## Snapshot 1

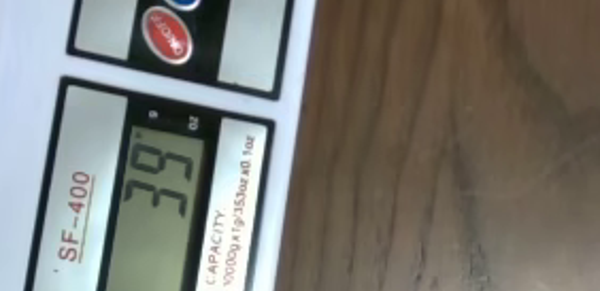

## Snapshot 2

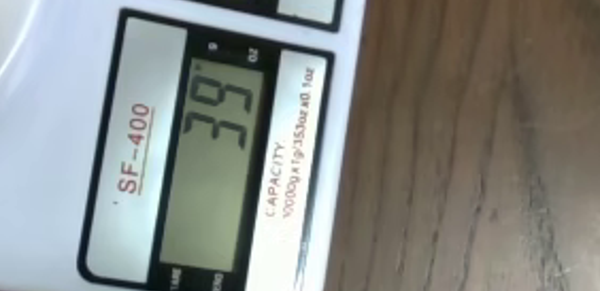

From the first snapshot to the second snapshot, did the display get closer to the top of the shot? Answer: Yes.
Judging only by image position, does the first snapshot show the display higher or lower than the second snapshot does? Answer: Lower.
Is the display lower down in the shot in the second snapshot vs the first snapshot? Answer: No.
